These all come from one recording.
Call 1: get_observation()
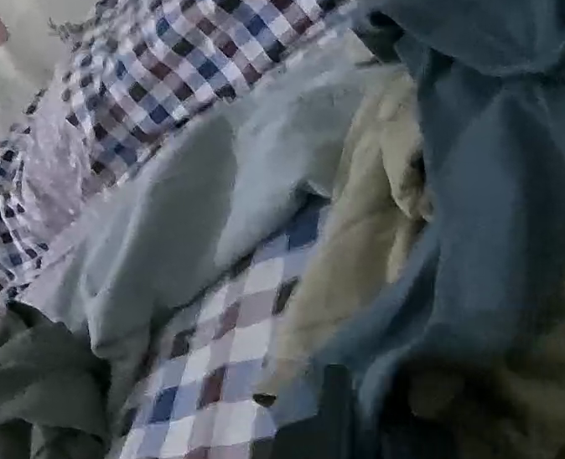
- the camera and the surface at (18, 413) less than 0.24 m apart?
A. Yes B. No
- B
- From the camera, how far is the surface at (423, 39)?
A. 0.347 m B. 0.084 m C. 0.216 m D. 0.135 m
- C
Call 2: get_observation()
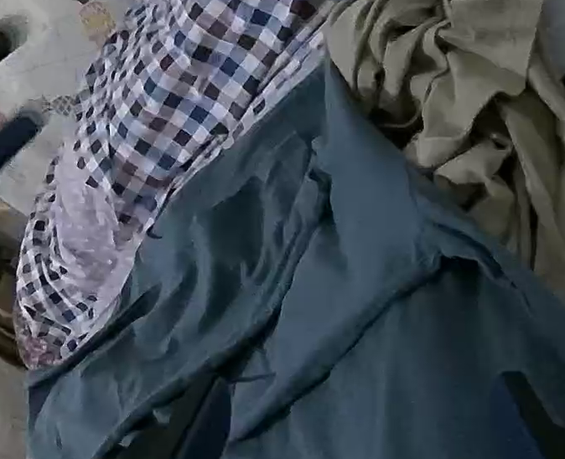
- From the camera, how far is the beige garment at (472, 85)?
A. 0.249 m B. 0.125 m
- A
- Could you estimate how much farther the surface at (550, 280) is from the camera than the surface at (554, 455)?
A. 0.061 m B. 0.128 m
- B
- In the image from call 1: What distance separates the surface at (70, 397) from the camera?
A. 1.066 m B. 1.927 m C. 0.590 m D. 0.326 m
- D
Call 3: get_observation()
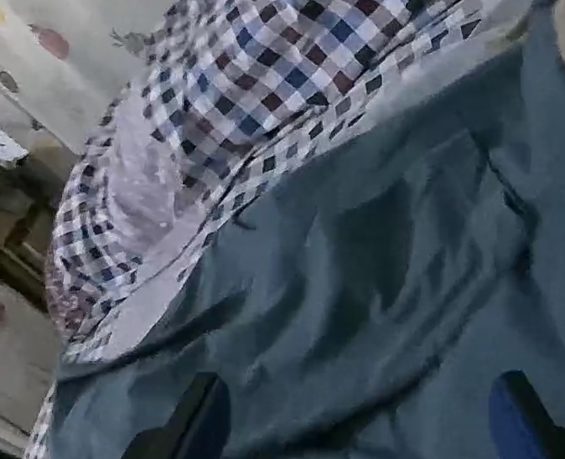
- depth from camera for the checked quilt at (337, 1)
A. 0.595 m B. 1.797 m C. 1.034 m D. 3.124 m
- A
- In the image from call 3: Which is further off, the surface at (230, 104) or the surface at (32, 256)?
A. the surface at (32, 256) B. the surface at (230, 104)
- A
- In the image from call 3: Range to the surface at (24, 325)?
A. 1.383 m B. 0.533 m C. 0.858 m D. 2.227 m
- A
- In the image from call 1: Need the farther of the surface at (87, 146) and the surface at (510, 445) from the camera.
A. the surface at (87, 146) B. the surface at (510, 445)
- A
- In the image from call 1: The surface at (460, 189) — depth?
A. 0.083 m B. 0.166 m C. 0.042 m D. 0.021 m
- B
